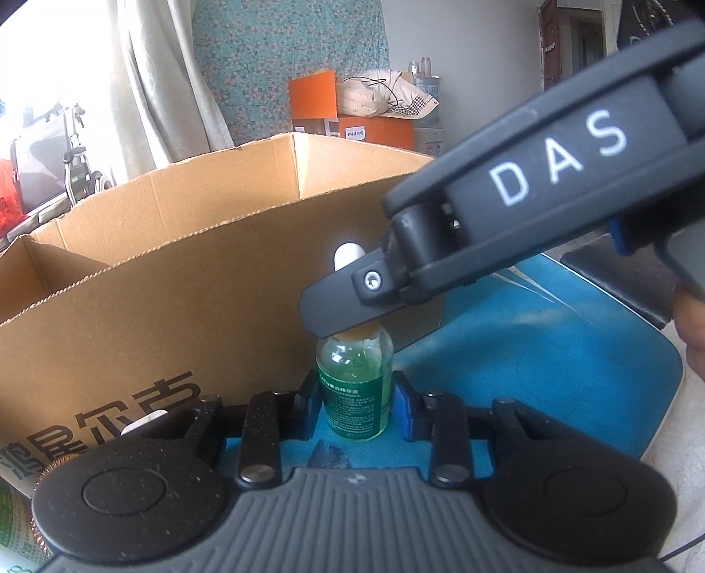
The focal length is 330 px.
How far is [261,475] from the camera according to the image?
6.0cm

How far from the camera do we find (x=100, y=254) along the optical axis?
26.4 centimetres

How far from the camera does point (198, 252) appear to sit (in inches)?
4.74

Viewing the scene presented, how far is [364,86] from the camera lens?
1.27 metres

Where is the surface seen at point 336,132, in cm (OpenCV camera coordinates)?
(-8.4, -72.5, 129.5)

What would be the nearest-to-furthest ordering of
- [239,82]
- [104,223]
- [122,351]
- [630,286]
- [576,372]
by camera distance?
[122,351] → [576,372] → [104,223] → [630,286] → [239,82]

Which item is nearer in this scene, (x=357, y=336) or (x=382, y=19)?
(x=357, y=336)

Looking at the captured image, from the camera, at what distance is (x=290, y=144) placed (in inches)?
12.22

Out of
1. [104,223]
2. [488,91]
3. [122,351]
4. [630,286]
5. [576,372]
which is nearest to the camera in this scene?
[122,351]

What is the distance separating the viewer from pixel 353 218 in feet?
0.51

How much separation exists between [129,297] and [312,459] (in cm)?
11.9

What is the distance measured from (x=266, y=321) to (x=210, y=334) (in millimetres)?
28

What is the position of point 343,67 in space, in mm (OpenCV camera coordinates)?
(-81, -1557, 1810)

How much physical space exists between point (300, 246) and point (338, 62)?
88.58 inches

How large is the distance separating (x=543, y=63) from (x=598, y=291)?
12.407 ft

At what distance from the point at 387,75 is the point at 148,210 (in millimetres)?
1554

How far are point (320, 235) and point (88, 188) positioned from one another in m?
1.60

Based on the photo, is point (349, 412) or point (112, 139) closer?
point (349, 412)

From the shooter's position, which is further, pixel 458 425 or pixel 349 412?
pixel 349 412

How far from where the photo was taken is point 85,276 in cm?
26.1

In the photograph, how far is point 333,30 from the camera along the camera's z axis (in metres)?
1.63

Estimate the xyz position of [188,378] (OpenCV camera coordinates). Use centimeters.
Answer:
(-8.2, 3.8, 14.5)

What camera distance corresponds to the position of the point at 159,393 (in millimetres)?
138
